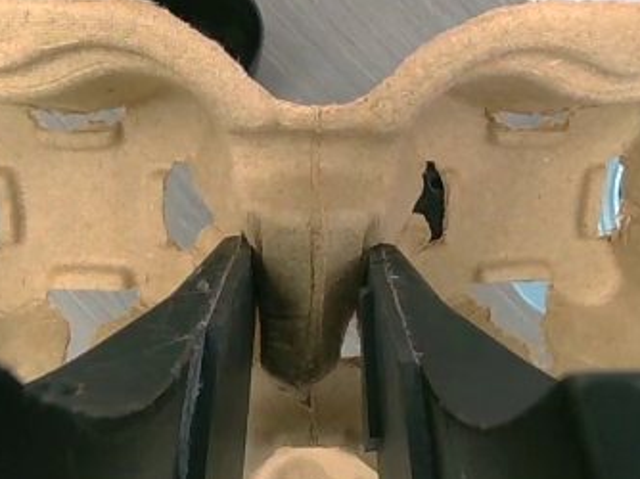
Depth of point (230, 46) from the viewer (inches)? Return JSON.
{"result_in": 18.6}
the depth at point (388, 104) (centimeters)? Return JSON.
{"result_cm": 12.8}
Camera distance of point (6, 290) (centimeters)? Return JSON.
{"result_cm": 18.1}
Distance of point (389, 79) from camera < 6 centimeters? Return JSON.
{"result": false}
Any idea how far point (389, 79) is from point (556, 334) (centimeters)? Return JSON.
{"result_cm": 8.1}
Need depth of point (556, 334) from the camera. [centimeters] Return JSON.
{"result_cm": 17.6}
